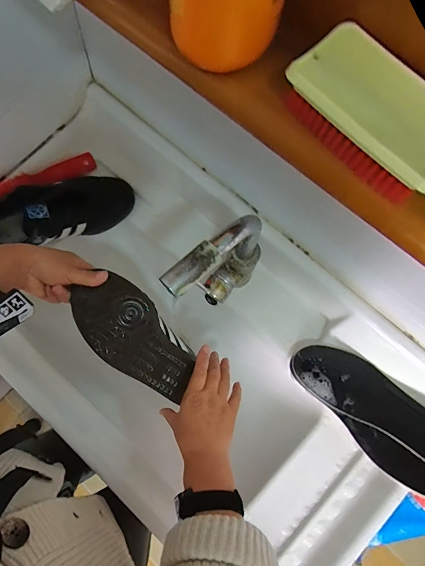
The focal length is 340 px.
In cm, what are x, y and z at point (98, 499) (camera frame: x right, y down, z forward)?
(-17.7, 33.8, 47.3)

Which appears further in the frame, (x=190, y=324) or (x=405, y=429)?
(x=190, y=324)

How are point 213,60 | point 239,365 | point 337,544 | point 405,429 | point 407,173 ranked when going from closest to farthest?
point 407,173 → point 213,60 → point 337,544 → point 405,429 → point 239,365

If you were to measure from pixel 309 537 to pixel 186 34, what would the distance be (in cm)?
64.1

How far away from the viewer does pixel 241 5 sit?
273 millimetres

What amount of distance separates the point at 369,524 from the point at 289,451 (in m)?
0.142

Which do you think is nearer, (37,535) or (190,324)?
(37,535)

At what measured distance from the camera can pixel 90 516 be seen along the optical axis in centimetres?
38.7

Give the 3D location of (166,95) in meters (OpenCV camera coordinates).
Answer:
(-0.094, -0.344, 0.699)

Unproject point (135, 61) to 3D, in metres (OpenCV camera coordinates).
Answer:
(-0.140, -0.371, 0.637)

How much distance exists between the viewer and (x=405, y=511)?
3.299 ft

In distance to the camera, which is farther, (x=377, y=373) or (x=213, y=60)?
(x=377, y=373)

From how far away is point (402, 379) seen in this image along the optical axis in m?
0.573

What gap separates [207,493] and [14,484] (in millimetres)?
213

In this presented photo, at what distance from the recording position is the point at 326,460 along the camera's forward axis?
0.556m

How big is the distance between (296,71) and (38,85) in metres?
0.450

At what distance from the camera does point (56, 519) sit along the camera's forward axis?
31.5 centimetres

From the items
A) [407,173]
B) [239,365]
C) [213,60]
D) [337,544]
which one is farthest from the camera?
[239,365]

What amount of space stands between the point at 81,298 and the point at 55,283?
42 millimetres

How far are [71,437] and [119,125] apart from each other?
0.601 meters

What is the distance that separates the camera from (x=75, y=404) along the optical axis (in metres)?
0.555

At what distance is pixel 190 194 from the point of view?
0.647 metres

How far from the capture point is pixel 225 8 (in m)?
0.275
